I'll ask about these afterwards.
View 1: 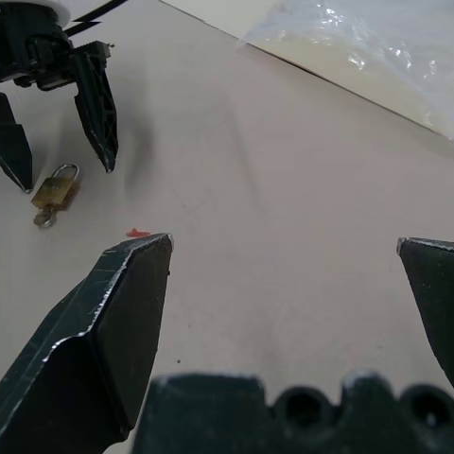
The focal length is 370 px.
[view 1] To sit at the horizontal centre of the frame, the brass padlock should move right.
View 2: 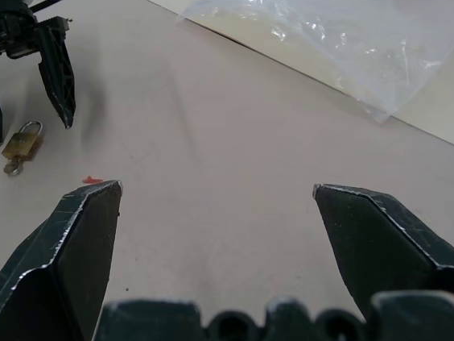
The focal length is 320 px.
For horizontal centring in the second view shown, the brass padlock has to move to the right.
